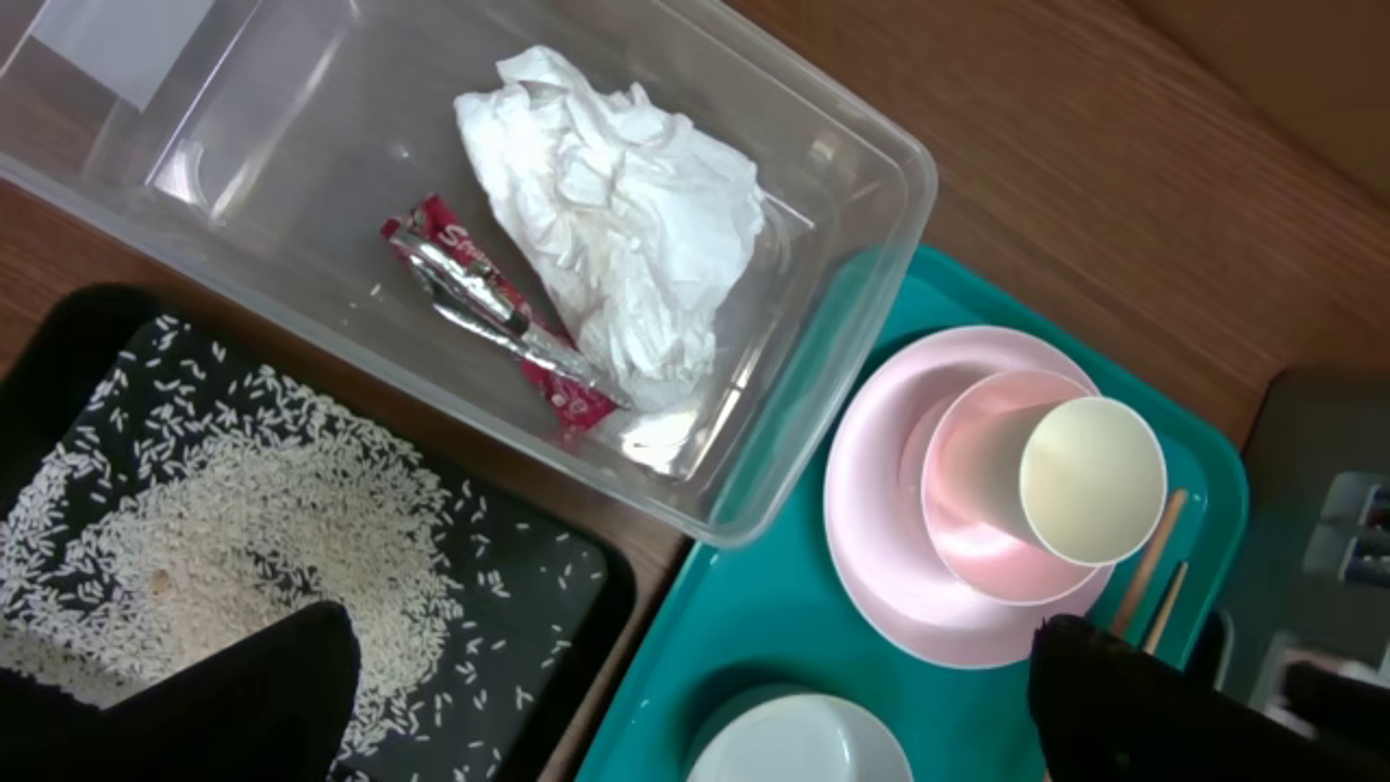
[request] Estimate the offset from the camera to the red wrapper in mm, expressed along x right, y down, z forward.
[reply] (-57, 5, 343)
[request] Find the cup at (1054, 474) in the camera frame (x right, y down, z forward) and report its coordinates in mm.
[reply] (165, 37, 326)
